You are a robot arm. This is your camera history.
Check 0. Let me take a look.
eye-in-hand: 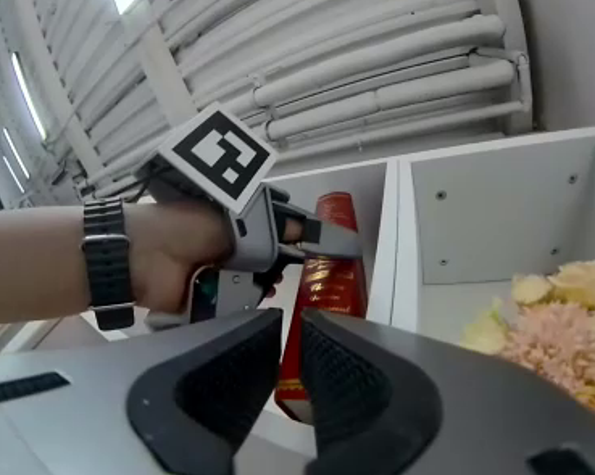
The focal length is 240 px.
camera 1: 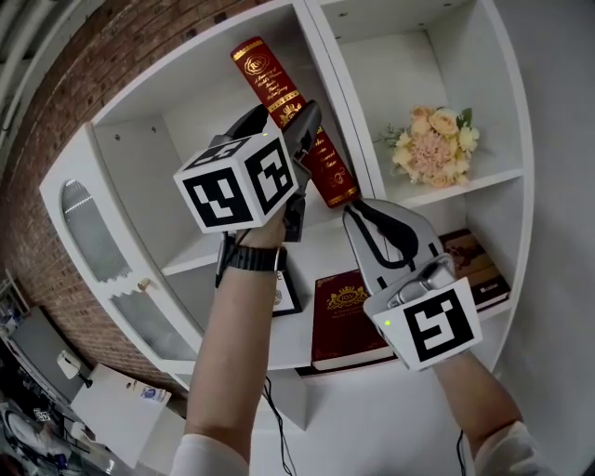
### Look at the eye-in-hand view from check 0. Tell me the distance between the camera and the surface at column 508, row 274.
Approximately 0.327 m.

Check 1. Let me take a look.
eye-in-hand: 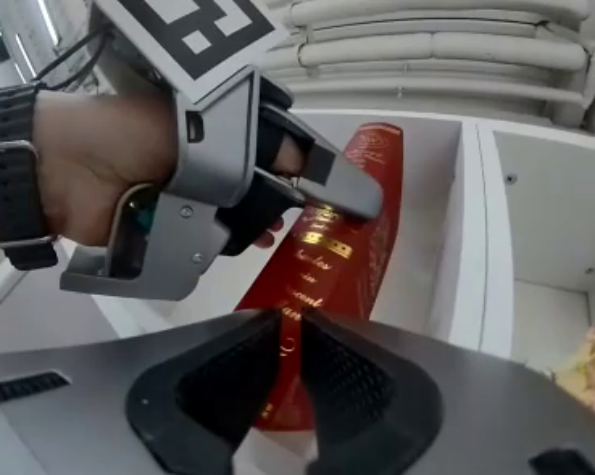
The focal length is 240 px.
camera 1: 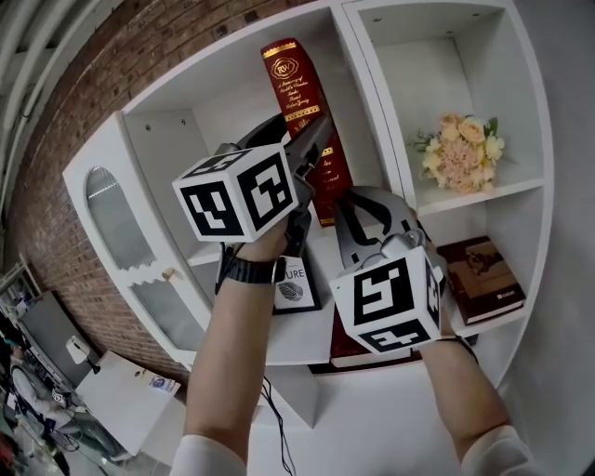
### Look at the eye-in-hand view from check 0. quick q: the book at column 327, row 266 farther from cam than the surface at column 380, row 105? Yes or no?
No

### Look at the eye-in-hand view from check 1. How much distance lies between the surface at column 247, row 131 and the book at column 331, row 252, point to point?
0.082 m

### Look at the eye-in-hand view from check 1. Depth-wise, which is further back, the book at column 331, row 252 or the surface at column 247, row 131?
The book at column 331, row 252 is further away.

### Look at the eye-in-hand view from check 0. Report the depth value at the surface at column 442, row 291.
The surface at column 442, row 291 sits about 0.377 m away.

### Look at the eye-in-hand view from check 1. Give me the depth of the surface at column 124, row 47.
It's roughly 0.090 m from the lens.

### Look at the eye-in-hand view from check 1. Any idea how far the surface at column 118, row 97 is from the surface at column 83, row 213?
Straight line: 0.061 m.

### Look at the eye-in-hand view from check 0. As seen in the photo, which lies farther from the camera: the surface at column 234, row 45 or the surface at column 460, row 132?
It's the surface at column 234, row 45.

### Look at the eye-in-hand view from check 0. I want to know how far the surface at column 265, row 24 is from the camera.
That's 0.976 m.

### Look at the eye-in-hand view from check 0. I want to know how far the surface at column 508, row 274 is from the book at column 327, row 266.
They're about 0.333 m apart.

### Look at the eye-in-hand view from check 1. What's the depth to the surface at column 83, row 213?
Estimated at 0.099 m.

